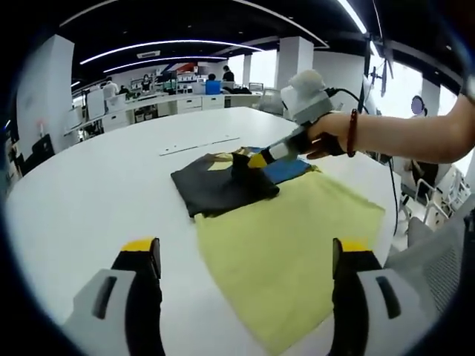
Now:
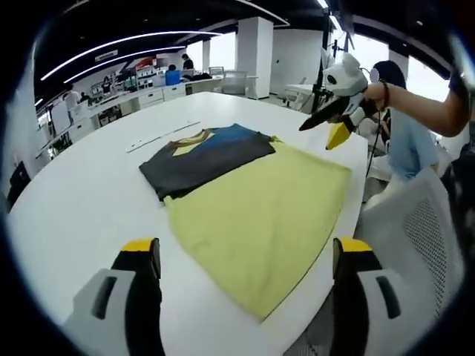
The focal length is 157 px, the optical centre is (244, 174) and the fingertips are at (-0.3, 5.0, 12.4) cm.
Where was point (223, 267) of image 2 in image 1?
[247, 300]
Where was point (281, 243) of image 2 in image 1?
[308, 282]
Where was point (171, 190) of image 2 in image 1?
[203, 207]
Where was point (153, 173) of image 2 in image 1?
[185, 184]
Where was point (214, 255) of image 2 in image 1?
[238, 286]
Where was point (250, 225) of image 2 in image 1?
[281, 259]
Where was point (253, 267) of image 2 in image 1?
[277, 304]
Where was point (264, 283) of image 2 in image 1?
[284, 321]
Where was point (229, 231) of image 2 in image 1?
[260, 263]
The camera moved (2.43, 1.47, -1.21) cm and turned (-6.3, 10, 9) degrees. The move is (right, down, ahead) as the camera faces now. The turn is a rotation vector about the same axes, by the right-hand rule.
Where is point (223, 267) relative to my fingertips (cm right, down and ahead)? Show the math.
Match in image 1: (247, 300)
Lens distortion: too large to triangulate
Estimated depth: about 16.7 cm
Right of the camera: about -2.6 cm
Down from the camera: about 11.3 cm
Offset = (right, down, depth) - fingertips = (-2.6, 11.3, 16.7) - (-0.3, 5.0, 12.4) = (-2.3, 6.3, 4.3) cm
Is that point where the fingertips would close? no
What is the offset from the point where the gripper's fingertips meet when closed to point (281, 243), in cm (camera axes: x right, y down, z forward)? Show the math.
Match in image 1: (308, 282)
Lens distortion: too large to triangulate
Estimated depth: about 19.5 cm
Right of the camera: about 5.0 cm
Down from the camera: about 9.4 cm
Offset = (right, down, depth) - fingertips = (5.0, 9.4, 19.5) - (-0.3, 5.0, 12.4) = (5.3, 4.4, 7.1) cm
Is that point where the fingertips would close? no
